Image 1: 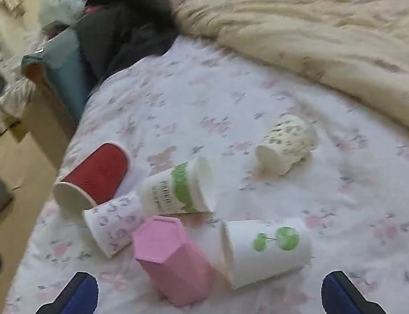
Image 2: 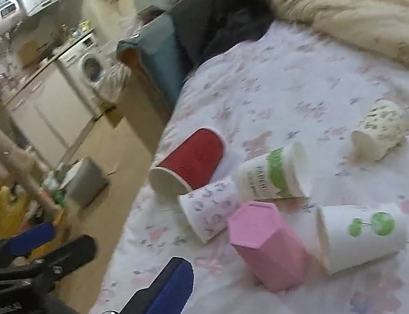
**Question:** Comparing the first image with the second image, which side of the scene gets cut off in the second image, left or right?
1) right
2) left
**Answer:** 1

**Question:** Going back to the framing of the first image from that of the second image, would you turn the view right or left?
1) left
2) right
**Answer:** 2

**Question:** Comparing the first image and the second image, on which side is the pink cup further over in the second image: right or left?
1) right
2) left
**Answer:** 1

